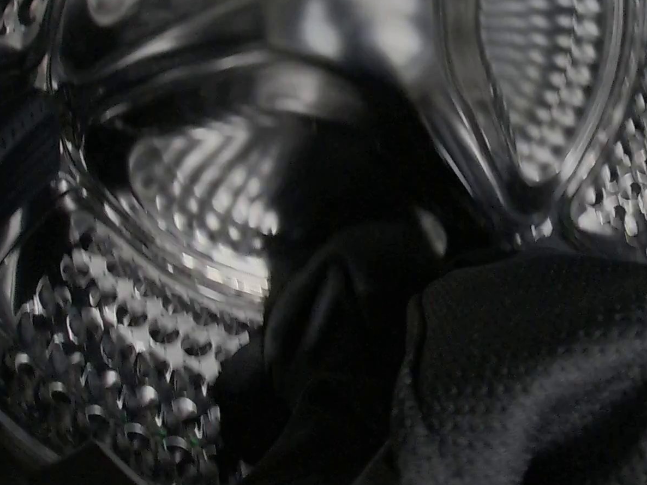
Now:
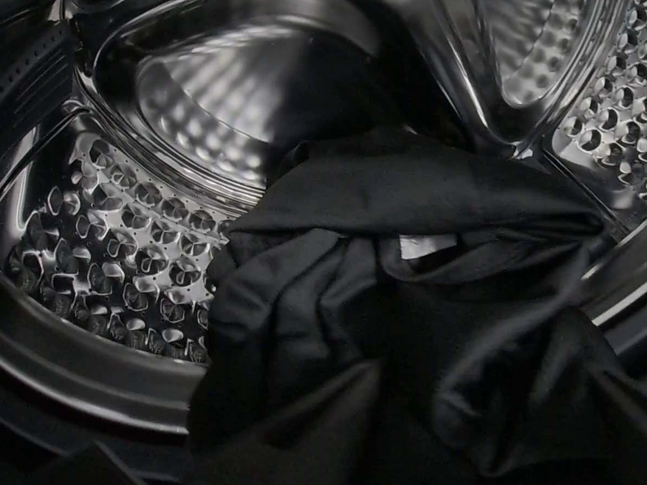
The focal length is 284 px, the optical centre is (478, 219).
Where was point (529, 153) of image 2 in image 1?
[548, 229]
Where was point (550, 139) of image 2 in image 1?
[570, 214]
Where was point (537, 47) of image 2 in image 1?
[551, 114]
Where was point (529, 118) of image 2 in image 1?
[548, 193]
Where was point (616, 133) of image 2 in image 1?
[642, 207]
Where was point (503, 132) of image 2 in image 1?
[520, 209]
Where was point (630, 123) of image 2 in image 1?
out of view
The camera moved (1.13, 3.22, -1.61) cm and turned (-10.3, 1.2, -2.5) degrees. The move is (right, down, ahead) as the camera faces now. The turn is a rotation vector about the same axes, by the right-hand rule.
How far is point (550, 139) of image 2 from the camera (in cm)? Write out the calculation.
Same point in image 1: (570, 214)
Lens distortion: small
Without the rotation = (570, 214) rotated by (10.3, -1.2, 2.5) degrees = (566, 166)
Parallax in y = 166 - 139 = 27 px
Pixels from centre = 166 - 219 = -53 px
Depth = (focal length * move down - pixels from centre * move ahead) / parallax = (284 * 3.22 - (-53) * (-1.61)) / 27 = (914.48 - 85.33) / 27 = 829.15 / 27 = 30.7 cm
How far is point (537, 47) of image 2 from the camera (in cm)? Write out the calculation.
Same point in image 1: (551, 114)
Lens distortion: too large to triangulate
Estimated depth ~ 26.4 cm
